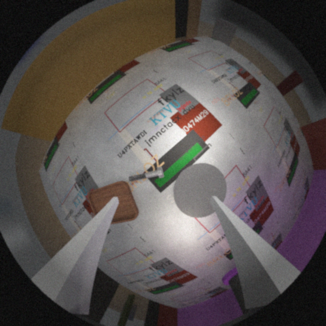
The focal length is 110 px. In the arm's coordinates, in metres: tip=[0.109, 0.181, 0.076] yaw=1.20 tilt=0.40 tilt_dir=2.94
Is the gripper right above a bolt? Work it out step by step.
Bolt: pixel (148, 174)
Spot straight below the gripper: (167, 188)
Error right in the picture ≈ -0.030 m
Error up in the picture ≈ 0.026 m
Picture right, in the arm's axes = (cos(yaw), sin(yaw)) = (cos(1.20), sin(1.20)) = (0.362, 0.932)
Picture up, in the arm's axes = (-sin(yaw), cos(yaw)) = (-0.932, 0.362)
Move = error right × picture right + error up × picture up = -0.030 × (0.362, 0.932) + 0.026 × (-0.932, 0.362) = (-0.035, -0.019) m
New position = tip + move = (0.109, 0.181) + (-0.035, -0.019) = (0.074, 0.162) m
Distance to move = √((-0.035)² + (-0.019)²) = 0.040 m
Lined up (within 0.02 m)? 0.040 ≥ 0.02, so no
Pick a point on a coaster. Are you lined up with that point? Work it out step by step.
Coaster: pixel (199, 189)
Spot straight below the gripper: (167, 188)
Error right in the picture ≈ 0.059 m
Error up in the picture ≈ -0.002 m
Picture right, in the arm's axes = (cos(yaw), sin(yaw)) = (cos(1.20), sin(1.20)) = (0.362, 0.932)
Picture up, in the arm's axes = (-sin(yaw), cos(yaw)) = (-0.932, 0.362)
Move = error right × picture right + error up × picture up = 0.059 × (0.362, 0.932) + (-0.002) × (-0.932, 0.362) = (0.023, 0.054) m
New position = tip + move = (0.109, 0.181) + (0.023, 0.054) = (0.132, 0.235) m
Distance to move = √(0.023² + 0.054²) = 0.059 m
Lined up (within 0.02 m)? 0.059 ≥ 0.02, so no
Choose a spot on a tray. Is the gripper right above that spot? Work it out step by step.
Tray: pixel (124, 205)
Spot straight below the gripper: (167, 188)
Error right in the picture ≈ -0.082 m
Error up in the picture ≈ -0.035 m
Picture right, in the arm's axes = (cos(yaw), sin(yaw)) = (cos(1.20), sin(1.20)) = (0.362, 0.932)
Picture up, in the arm's axes = (-sin(yaw), cos(yaw)) = (-0.932, 0.362)
Move = error right × picture right + error up × picture up = -0.082 × (0.362, 0.932) + (-0.035) × (-0.932, 0.362) = (0.003, -0.089) m
New position = tip + move = (0.109, 0.181) + (0.003, -0.089) = (0.112, 0.092) m
Distance to move = √(0.003² + (-0.089)²) = 0.089 m
Lined up (within 0.02 m)? 0.089 ≥ 0.02, so no
